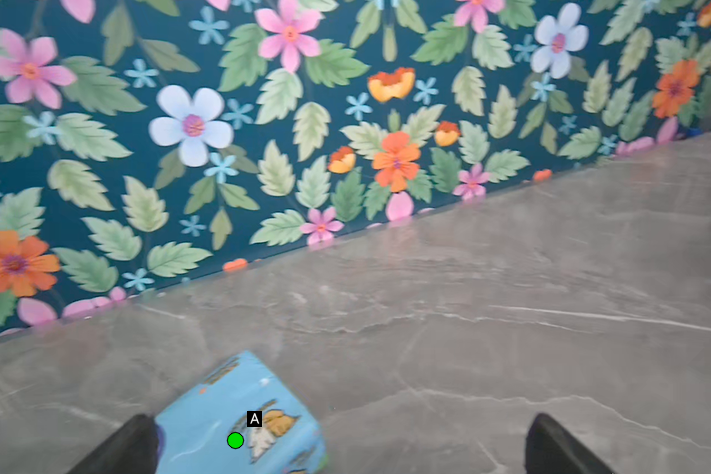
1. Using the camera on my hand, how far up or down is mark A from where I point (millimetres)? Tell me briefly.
A correction of 151 mm down.
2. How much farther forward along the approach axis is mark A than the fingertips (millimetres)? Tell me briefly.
105 mm in the pointing direction.
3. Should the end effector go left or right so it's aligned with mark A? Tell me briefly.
Looks like left.
